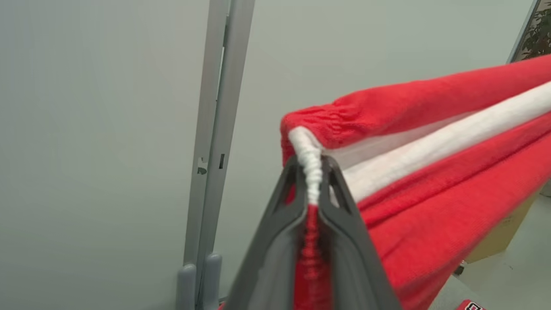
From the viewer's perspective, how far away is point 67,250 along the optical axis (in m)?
0.520

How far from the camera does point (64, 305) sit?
1.821 feet

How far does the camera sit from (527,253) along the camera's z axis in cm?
124.2

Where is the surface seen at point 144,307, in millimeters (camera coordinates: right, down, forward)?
(-259, 303, 658)

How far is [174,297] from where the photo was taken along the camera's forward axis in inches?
27.22

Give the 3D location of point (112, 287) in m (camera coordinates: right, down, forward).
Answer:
(-0.290, 0.238, 0.598)

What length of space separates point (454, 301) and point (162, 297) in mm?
554

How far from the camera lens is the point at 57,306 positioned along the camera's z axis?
54.7 cm

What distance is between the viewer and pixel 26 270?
19.37 inches

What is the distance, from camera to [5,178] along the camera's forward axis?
1.407ft

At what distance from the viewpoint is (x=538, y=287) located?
1.089 meters

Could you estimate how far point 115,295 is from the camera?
0.606m

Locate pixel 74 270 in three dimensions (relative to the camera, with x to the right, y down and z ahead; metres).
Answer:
(-0.323, 0.187, 0.541)
